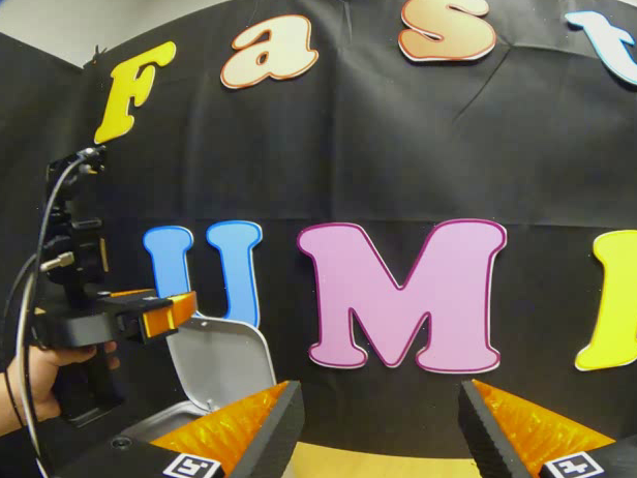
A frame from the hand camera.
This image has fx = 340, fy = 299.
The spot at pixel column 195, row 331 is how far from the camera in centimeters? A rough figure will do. 44
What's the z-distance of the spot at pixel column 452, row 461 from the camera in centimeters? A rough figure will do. 57
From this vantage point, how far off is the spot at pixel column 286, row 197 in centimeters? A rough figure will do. 66
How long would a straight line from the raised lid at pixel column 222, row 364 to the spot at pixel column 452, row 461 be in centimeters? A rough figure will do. 62
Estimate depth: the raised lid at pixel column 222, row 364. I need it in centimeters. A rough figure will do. 43
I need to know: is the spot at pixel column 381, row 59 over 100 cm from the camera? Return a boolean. false
